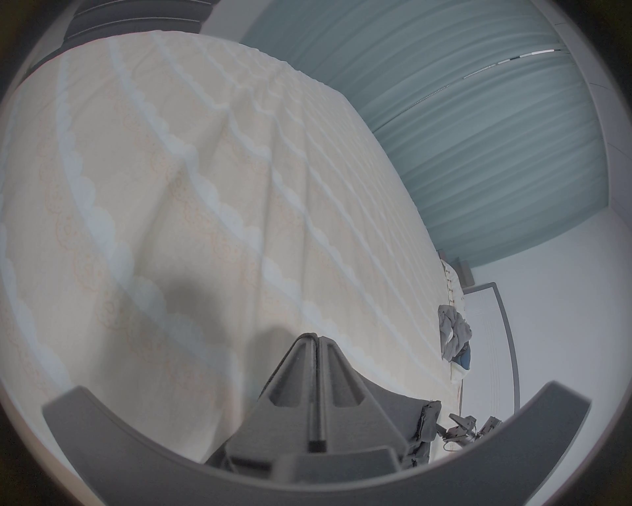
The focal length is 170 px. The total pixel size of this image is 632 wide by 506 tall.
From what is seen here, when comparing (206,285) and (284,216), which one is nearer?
(206,285)

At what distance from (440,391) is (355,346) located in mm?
554

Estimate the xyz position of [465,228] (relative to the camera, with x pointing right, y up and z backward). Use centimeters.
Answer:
(136.7, 23.1, -122.9)

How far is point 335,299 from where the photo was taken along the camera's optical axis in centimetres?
17.8

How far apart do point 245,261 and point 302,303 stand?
62 mm

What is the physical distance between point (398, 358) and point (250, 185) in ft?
1.059

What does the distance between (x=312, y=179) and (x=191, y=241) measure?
17.0cm

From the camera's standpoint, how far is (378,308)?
0.238m

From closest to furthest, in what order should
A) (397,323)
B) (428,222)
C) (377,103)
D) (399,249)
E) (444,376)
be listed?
1. (397,323)
2. (399,249)
3. (444,376)
4. (377,103)
5. (428,222)

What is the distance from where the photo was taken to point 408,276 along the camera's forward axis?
39.1cm

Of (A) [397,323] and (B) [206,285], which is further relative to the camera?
(A) [397,323]

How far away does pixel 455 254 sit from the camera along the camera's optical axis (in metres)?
1.417

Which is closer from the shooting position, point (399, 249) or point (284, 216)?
point (284, 216)

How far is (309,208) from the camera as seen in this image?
193mm

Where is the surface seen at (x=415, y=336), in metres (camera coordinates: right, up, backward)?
(0.224, -0.183, -0.323)

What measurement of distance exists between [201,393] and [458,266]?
2112 mm

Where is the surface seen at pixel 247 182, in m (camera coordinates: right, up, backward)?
(-0.060, 0.063, -0.138)

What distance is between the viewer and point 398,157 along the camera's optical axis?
3.763ft

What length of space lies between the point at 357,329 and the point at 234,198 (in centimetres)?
18.8

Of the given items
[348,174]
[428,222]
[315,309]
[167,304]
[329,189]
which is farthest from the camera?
[428,222]

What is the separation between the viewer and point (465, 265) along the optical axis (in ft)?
4.687

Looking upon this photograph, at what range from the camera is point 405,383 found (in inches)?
9.18

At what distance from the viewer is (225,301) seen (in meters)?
0.101
